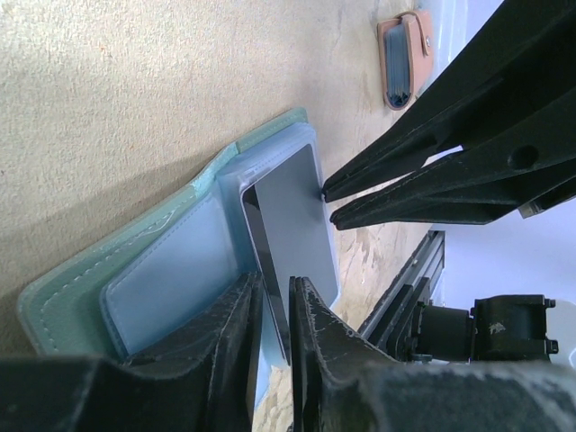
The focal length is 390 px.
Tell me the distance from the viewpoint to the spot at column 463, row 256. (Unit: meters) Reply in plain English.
The depth of the spot at column 463, row 256 is 0.72 m.

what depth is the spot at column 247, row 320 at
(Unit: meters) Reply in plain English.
From the viewpoint of this photo, the spot at column 247, row 320 is 0.11 m away.

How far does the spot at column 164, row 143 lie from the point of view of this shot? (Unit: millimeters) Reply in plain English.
In camera coordinates, the spot at column 164, row 143 has a depth of 129 mm.

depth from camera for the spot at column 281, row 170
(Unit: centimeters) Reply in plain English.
Relative to the camera, the spot at column 281, row 170 sits at a depth of 16 cm.

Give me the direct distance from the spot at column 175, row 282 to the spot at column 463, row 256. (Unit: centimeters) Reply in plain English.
As the crow flies, the spot at column 175, row 282 to the spot at column 463, row 256 is 70 cm.

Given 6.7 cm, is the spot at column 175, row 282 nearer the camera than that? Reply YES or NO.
NO.

